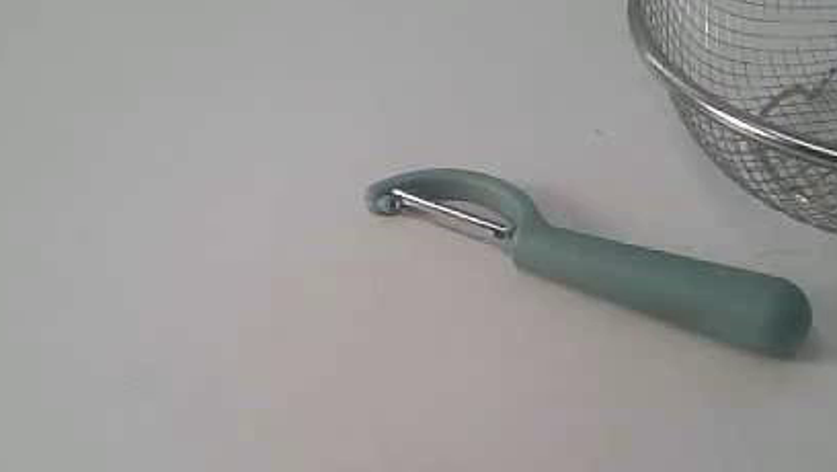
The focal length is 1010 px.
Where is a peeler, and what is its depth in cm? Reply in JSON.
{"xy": [608, 261], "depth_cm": 32.5}
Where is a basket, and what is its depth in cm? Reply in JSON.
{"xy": [710, 120], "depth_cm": 35.0}
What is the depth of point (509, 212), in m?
0.366
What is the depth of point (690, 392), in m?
0.302
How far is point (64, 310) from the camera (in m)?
0.354
